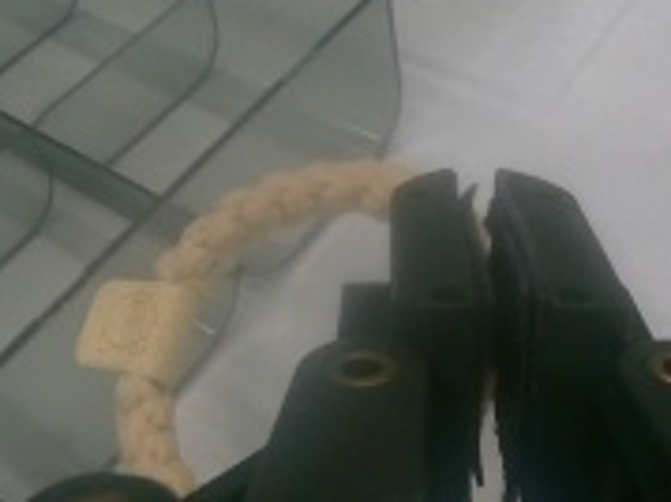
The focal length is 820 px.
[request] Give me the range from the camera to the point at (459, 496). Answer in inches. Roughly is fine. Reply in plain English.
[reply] 3 inches from the camera.
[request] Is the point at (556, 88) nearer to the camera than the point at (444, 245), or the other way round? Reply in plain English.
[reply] The point at (444, 245).
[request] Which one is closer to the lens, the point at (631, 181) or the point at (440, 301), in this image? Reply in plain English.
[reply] The point at (440, 301) is closer to the camera.
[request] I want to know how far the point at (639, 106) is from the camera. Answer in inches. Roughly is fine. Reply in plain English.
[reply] 8 inches or so.
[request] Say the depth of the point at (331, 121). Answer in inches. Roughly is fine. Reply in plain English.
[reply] Approximately 7 inches.
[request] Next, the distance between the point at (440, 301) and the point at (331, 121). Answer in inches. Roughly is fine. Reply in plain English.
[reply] Just about 4 inches.
